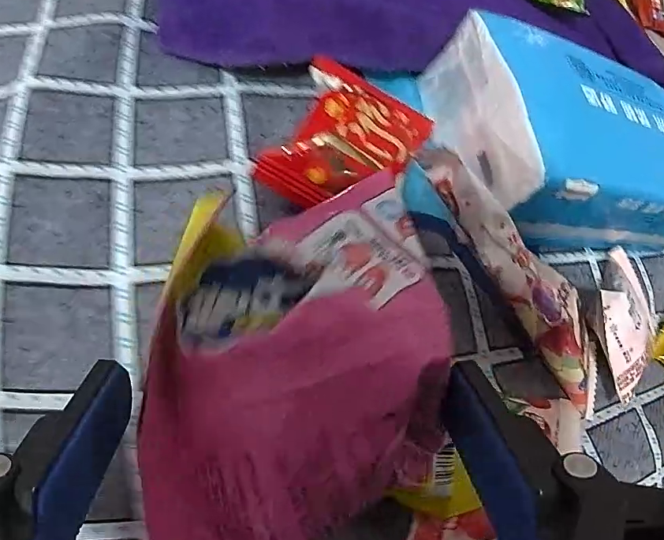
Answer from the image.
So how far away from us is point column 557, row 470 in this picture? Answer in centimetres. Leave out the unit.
7.3
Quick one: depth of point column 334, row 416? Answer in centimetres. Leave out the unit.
9.5
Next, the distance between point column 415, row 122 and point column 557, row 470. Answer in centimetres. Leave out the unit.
14.6
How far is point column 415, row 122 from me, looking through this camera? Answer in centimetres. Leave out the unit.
18.5
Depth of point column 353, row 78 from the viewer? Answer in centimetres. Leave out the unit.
18.5
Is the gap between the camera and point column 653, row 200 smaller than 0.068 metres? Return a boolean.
False
